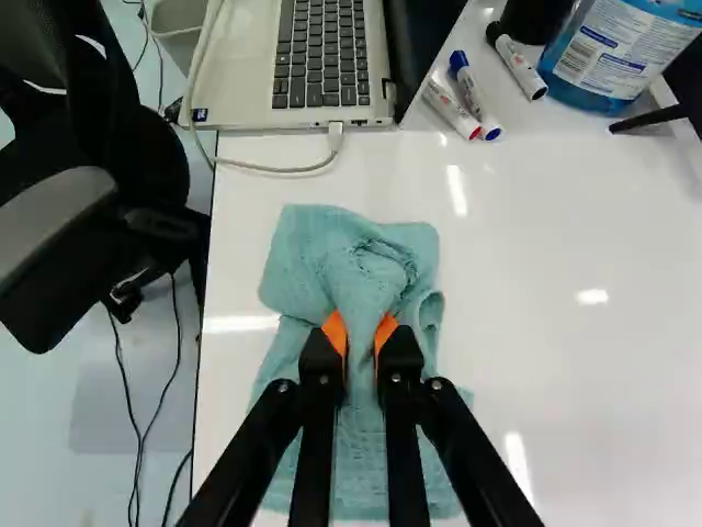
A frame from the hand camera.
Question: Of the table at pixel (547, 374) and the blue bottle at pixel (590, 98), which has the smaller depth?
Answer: When the table at pixel (547, 374) and the blue bottle at pixel (590, 98) are compared by distance to the camera, the closer is the table.

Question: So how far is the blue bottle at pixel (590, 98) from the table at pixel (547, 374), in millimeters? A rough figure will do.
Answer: The blue bottle at pixel (590, 98) and the table at pixel (547, 374) sit about 293 millimetres from each other.

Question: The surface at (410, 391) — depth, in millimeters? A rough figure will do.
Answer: The surface at (410, 391) appears at a camera distance of 121 millimetres.

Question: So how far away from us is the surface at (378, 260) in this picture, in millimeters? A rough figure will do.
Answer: The distance between the camera and the surface at (378, 260) comes out to 168 millimetres.

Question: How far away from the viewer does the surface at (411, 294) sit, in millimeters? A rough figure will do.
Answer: The camera is separated from the surface at (411, 294) by 190 millimetres.

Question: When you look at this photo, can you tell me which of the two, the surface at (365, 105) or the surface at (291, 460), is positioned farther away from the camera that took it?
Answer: Of the surface at (365, 105) and the surface at (291, 460), the more distant from the viewpoint is the surface at (365, 105).

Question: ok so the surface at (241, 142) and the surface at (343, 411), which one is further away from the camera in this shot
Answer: Of the pair the surface at (241, 142) and the surface at (343, 411), the one farther out is the surface at (241, 142).

